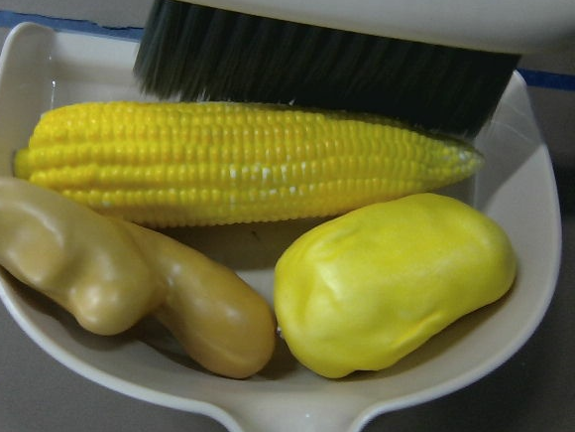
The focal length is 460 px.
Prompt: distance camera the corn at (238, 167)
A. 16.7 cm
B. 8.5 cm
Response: A

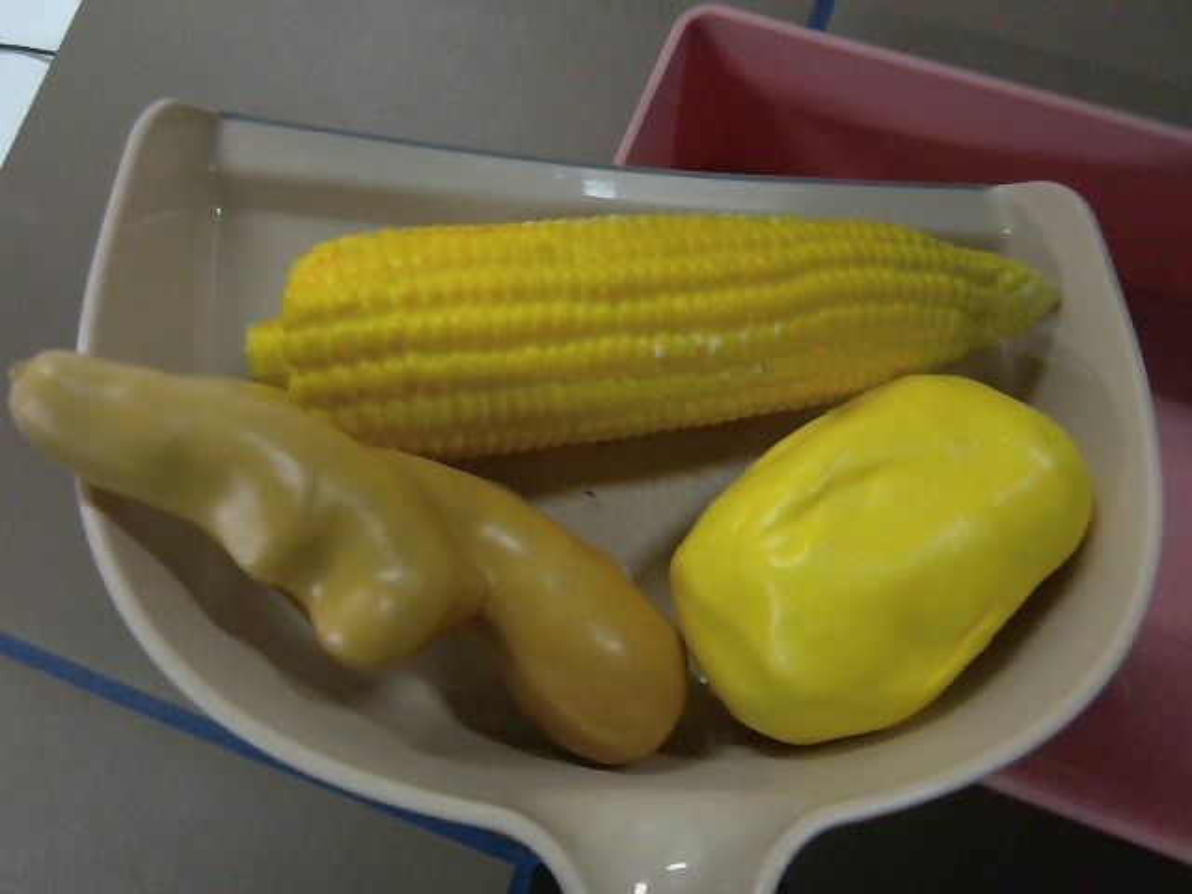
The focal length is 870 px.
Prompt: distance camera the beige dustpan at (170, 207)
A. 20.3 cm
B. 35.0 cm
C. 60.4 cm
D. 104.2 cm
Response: A

